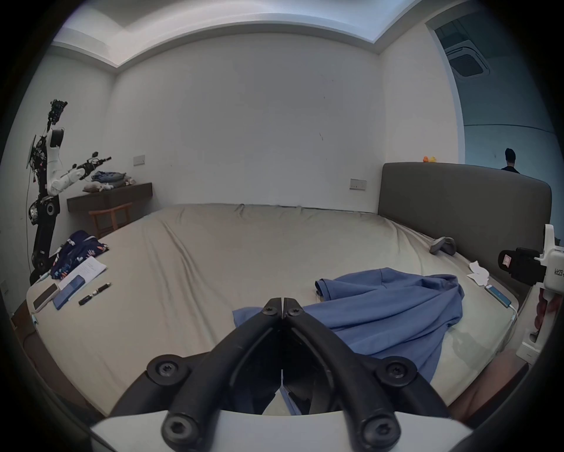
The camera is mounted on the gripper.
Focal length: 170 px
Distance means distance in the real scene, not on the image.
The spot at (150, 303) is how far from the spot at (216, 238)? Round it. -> 17 inches.
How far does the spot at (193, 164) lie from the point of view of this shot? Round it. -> 50 inches.
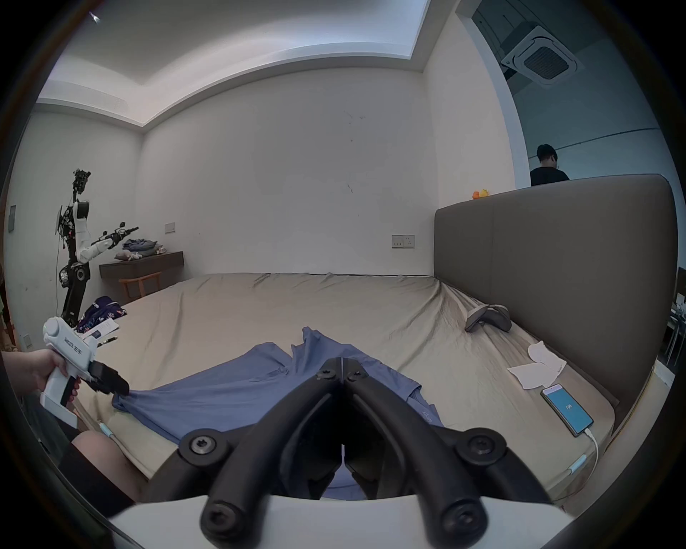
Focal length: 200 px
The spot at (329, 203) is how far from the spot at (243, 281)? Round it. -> 32 inches.
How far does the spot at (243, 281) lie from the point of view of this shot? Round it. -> 51 inches.
